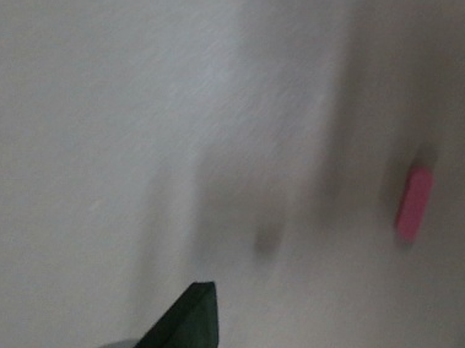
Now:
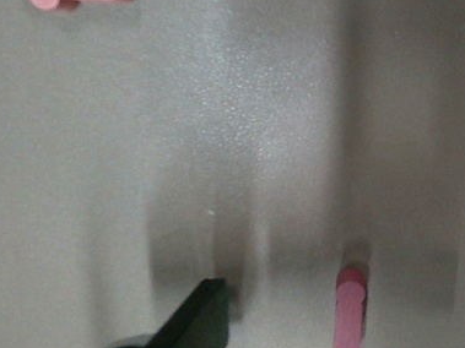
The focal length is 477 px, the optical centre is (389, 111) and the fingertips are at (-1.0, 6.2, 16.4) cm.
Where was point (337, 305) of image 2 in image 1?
[406, 194]
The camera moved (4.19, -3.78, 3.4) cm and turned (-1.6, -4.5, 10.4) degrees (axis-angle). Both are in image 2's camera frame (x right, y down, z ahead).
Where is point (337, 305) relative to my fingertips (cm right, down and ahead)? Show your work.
Same point in image 1: (406, 194)
Lens distortion: small
Without the rotation = (406, 194) rotated by (1.6, 4.5, -10.4) degrees = (457, 173)
Parallax in y = 173 − 305 = -132 px
Pixels from centre = 173 − 111 = 62 px
Depth = (focal length × move down − pixels from centre × move ahead) / parallax = (477 × (-3.78) − 62 × 3.4) / (-132) = (-1803.06 − 210.8) / (-132) = -2013.86 / (-132) = 15.3 cm
Right of the camera = (x − centre x) × depth / focal length = (337 − 389) × 15.3 / 477 = -1.7 cm
Down from the camera = (y − centre y) × depth / focal length = (305 − 111) × 15.3 / 477 = 6.2 cm
Offset = (right, down, depth) − fingertips = (-1.7, 6.2, 15.3) − (-1.0, 6.2, 16.4) = (-0.7, 0.0, -1.1) cm
If I closed now, would that point be between the fingertips? yes
